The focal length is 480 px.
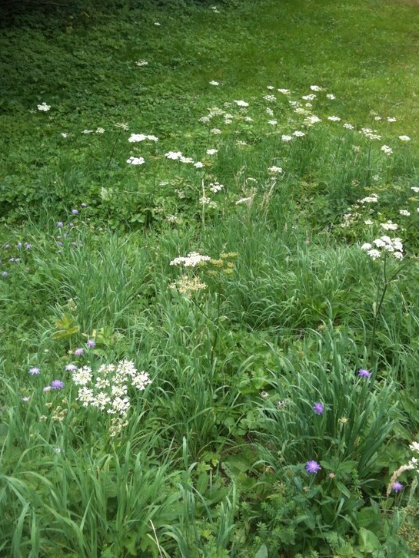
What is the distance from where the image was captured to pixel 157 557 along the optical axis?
1682 millimetres

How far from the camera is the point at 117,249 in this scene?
12.4 feet

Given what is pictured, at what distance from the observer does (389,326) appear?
9.61ft

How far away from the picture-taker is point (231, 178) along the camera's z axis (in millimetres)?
5224

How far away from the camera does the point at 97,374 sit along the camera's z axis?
2364 millimetres

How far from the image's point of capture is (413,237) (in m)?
4.33

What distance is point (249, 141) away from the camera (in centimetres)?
670

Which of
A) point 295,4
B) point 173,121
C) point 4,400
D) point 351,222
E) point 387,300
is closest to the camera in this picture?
point 4,400

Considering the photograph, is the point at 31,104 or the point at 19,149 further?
the point at 31,104

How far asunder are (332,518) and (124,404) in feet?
3.14

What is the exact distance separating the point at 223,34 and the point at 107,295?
1125 cm

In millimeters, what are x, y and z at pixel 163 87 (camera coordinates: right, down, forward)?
(-851, -3547, 8971)

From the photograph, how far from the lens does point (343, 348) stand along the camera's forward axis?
2.56 m

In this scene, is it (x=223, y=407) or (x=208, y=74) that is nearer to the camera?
(x=223, y=407)

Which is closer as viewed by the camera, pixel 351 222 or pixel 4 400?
pixel 4 400

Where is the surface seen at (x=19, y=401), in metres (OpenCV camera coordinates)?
(-0.84, 0.54, 2.14)

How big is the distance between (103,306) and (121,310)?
0.12 m

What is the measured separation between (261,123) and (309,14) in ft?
32.4

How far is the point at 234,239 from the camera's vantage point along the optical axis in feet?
12.0

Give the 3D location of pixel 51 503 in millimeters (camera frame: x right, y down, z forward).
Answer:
(-554, 785, 1688)

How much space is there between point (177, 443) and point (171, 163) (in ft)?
13.6

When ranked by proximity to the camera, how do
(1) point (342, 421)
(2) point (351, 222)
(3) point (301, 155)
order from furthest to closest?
(3) point (301, 155) → (2) point (351, 222) → (1) point (342, 421)

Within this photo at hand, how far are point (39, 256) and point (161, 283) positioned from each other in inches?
44.5
